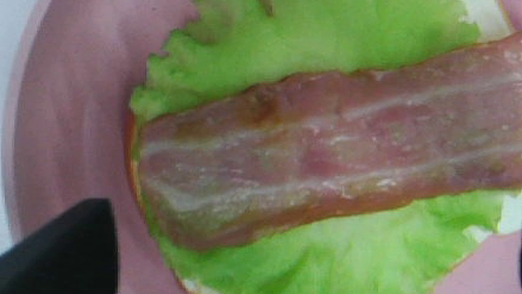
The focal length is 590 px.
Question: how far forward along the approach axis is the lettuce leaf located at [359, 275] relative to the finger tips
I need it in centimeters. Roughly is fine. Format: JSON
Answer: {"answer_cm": 5}

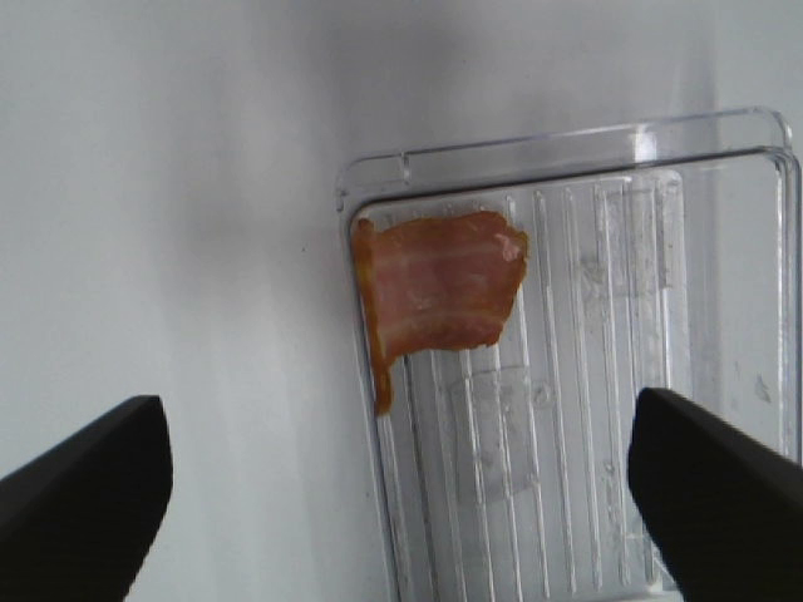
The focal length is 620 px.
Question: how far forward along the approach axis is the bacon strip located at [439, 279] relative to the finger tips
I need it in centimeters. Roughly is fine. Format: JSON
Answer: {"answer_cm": 11}

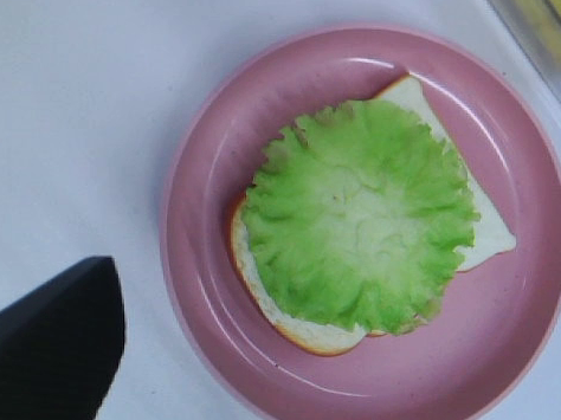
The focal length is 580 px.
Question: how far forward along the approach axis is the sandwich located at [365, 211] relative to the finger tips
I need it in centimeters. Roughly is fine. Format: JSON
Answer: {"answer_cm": 16}

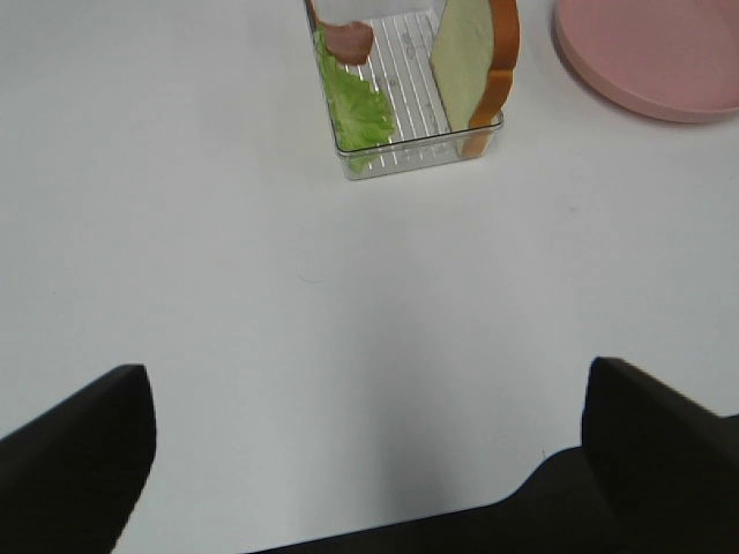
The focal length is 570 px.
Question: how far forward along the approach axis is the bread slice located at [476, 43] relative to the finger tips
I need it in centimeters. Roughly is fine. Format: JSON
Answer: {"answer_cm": 33}

